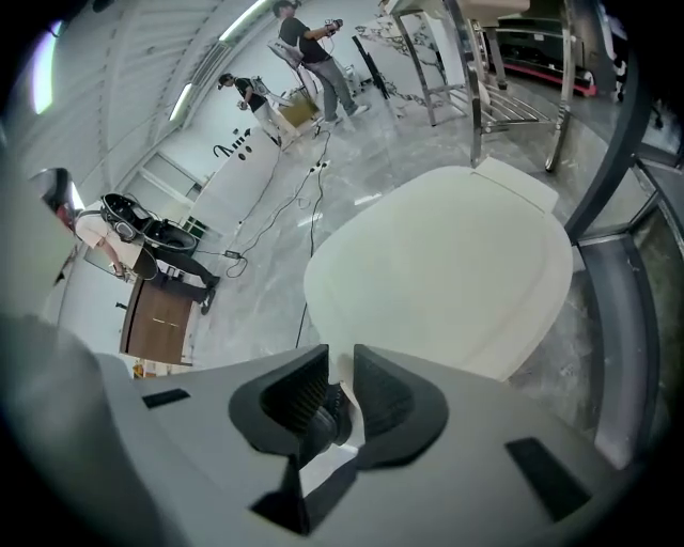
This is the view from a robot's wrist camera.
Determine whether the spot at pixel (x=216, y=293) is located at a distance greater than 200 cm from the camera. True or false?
false
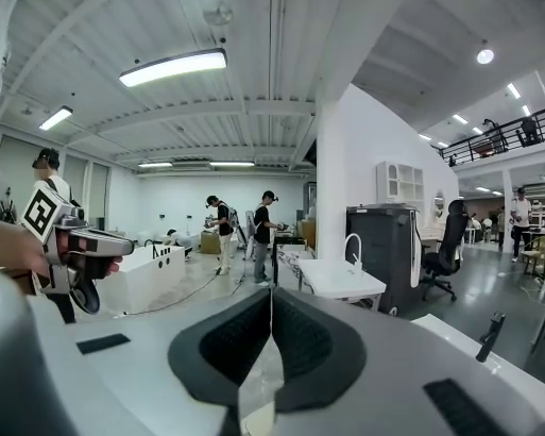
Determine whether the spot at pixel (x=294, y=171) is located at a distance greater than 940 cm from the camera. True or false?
false
